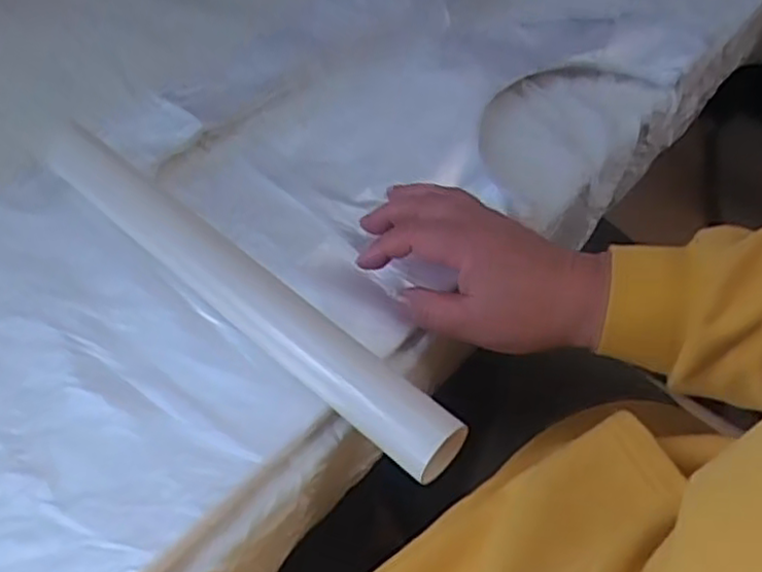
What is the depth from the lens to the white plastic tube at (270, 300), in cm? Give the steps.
Edge pixels: (50, 145), (450, 459)
Real span across the view ≈ 32.7 cm
Span in the image = √((450 − 50)² + (459 − 145)²) = 509 px
Focal length ≈ 740 px
Distance from the camera = focal length × real span / span in the image = 740 × 32.7 / 509 = 47.5 cm
